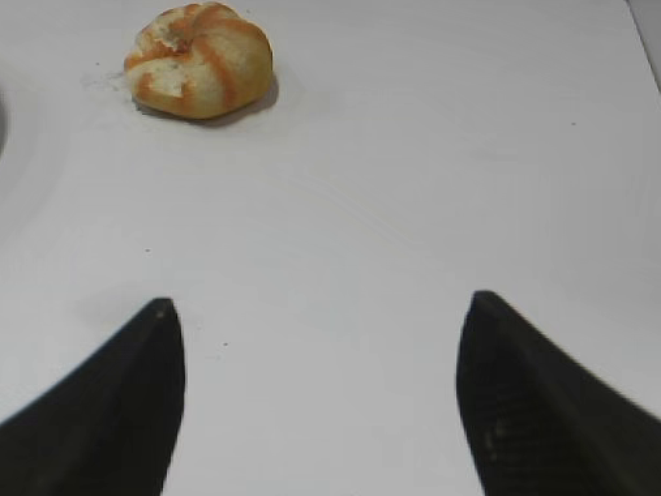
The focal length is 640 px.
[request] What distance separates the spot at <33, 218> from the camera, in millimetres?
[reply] Around 360 millimetres.
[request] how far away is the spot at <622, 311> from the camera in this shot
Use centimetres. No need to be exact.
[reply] Approximately 35 centimetres.
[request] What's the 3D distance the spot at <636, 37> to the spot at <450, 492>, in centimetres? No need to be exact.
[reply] About 41 centimetres.
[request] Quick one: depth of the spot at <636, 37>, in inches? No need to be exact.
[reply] Depth: 21 inches.
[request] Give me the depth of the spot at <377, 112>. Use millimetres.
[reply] About 432 millimetres.
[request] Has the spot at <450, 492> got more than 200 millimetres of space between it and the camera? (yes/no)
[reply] Yes
